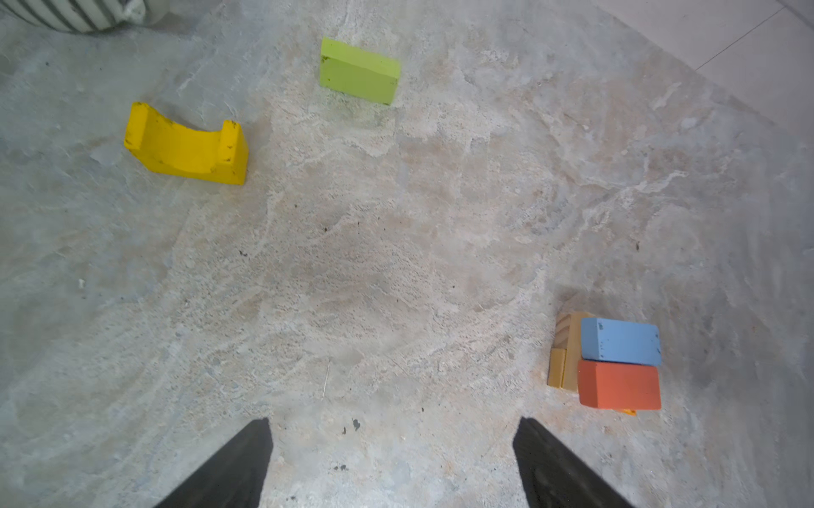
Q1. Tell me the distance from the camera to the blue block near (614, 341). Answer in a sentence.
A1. Its depth is about 212 mm.

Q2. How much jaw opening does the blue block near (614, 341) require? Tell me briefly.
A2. About 29 mm across.

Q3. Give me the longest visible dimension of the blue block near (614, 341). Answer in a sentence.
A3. My estimate is 64 mm.

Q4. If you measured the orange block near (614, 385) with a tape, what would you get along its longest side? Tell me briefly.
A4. close to 64 mm

